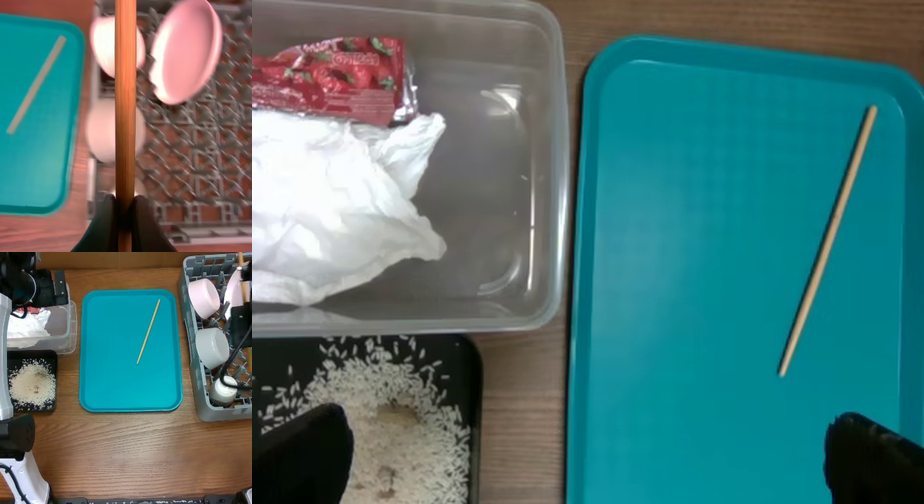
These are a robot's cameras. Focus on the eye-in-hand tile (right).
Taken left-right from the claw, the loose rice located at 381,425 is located 14.9 cm to the left.
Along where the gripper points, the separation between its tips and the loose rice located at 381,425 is 19.5 cm.
